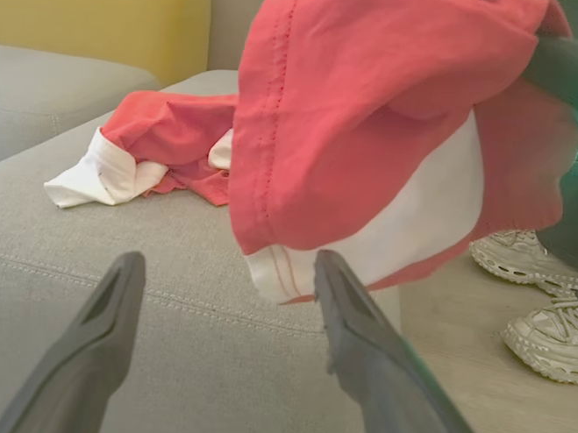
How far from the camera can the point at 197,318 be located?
0.38 metres

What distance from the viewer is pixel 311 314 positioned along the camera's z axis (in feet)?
1.26

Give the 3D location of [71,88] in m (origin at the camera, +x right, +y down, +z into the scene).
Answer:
(-0.502, -0.296, 0.932)

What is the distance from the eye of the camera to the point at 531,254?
1163 mm

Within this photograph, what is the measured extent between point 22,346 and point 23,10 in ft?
4.27

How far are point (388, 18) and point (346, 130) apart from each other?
0.04 metres

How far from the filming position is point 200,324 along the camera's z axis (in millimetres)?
384

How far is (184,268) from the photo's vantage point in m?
0.40

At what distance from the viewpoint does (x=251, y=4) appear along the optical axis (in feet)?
4.64

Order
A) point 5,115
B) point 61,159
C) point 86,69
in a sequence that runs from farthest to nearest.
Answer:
point 86,69 → point 5,115 → point 61,159

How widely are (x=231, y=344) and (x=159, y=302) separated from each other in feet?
0.25

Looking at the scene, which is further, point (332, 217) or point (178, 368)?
point (178, 368)

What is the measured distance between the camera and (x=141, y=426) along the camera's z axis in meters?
0.43

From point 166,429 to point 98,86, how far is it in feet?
2.81

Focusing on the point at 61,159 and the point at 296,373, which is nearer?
the point at 296,373

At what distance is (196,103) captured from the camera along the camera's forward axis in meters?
0.45

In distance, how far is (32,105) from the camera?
0.82 metres

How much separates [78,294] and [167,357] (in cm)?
10.5

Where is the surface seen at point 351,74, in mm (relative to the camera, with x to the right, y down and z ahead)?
(20, -47, 142)

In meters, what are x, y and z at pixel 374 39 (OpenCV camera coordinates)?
(0.027, -0.057, 0.139)

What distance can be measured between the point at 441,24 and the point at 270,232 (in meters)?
0.09

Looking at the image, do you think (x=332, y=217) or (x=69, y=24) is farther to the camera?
(x=69, y=24)

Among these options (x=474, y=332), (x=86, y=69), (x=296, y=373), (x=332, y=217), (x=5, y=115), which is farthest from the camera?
(x=86, y=69)
